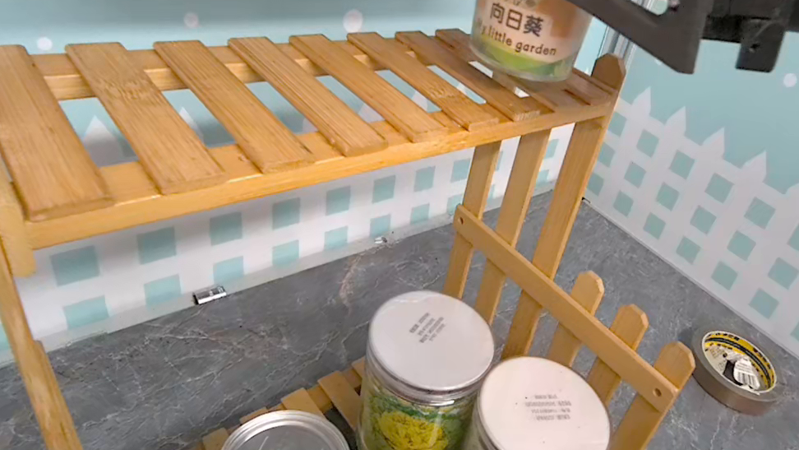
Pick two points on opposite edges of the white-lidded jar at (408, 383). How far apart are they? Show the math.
True size ≈ 7.1 cm
Edge pixels: (364, 377), (475, 394)
Size in the image = sqrt((475 - 364)^2 + (394 - 377)^2) = 112 px
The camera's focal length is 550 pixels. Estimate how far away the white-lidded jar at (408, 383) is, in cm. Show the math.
Depth = focal length * true size / size in the image = 550 * 7.1 / 112 = 34.9 cm
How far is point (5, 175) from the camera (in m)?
0.145
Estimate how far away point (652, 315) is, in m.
0.639
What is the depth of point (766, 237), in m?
0.710
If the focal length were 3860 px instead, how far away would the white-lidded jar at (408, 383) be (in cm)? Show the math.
Depth = focal length * true size / size in the image = 3860 * 7.1 / 112 = 244.7 cm
